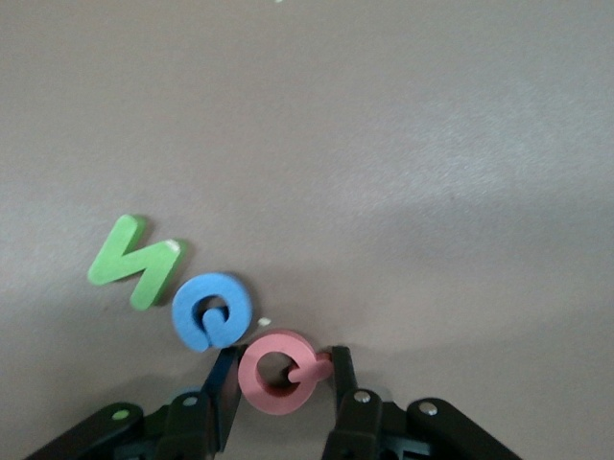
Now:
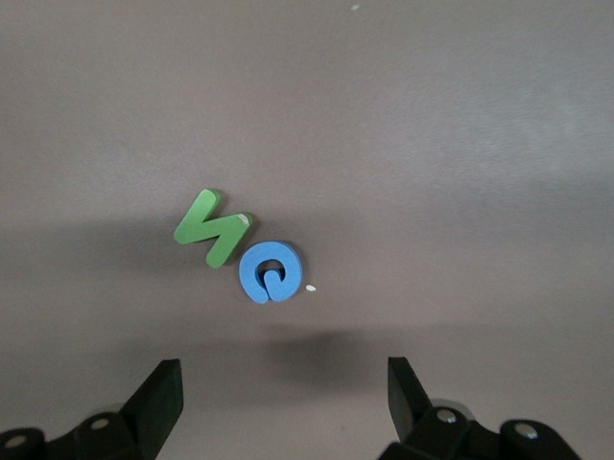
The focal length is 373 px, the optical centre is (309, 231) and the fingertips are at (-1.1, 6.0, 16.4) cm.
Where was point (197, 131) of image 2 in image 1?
[111, 150]
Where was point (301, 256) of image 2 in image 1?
[248, 287]
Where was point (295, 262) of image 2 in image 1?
[242, 296]
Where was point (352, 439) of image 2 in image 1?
out of view
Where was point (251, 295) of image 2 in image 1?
[188, 343]
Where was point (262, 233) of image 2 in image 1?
[198, 262]
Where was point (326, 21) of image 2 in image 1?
[250, 17]
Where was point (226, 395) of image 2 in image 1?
out of view
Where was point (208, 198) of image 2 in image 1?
[128, 226]
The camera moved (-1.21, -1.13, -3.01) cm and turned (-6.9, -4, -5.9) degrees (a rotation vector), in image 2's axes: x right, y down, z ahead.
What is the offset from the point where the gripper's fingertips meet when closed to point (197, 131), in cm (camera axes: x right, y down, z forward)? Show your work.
Same point in image 1: (111, 150)
Lens distortion: small
Corrected for the turn = (111, 150) rotated by (6.9, 4, 5.9) degrees = (148, 86)
Disparity in x = 148 - 197 = -49 px
Pixels from centre = 148 - 309 = -161 px
Depth = (focal length · move right - pixels from centre · move ahead) / disparity = (373 · (-1.21) - (-161) · (-3.01)) / (-49) = (-451.33 - 484.61) / (-49) = -935.94 / (-49) = 19.1 cm
Right of the camera = (x - centre x) · depth / focal length = (197 - 309) · 19.1 / 373 = -5.7 cm
Down from the camera = (y - centre y) · depth / focal length = (131 - 231) · 19.1 / 373 = -5.1 cm
Offset = (right, down, depth) - fingertips = (-5.7, -5.1, 19.1) - (-1.1, 6.0, 16.4) = (-4.6, -11.1, 2.7) cm
Between the fingers? no
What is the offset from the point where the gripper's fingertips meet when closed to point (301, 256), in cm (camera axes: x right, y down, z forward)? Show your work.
Same point in image 1: (248, 287)
Lens distortion: small
Corrected for the turn = (248, 287) rotated by (6.9, 4, 5.9) degrees = (272, 236)
Disparity in x = 272 - 301 = -29 px
Pixels from centre = 272 - 309 = -37 px
Depth = (focal length · move right - pixels from centre · move ahead) / disparity = (373 · (-1.21) - (-37) · (-3.01)) / (-29) = (-451.33 - 111.37) / (-29) = -562.7 / (-29) = 19.4 cm
Right of the camera = (x - centre x) · depth / focal length = (301 - 309) · 19.4 / 373 = -0.4 cm
Down from the camera = (y - centre y) · depth / focal length = (256 - 231) · 19.4 / 373 = 1.3 cm
Offset = (right, down, depth) - fingertips = (-0.4, 1.3, 19.4) - (-1.1, 6.0, 16.4) = (0.7, -4.7, 3.0) cm
Between the fingers? no
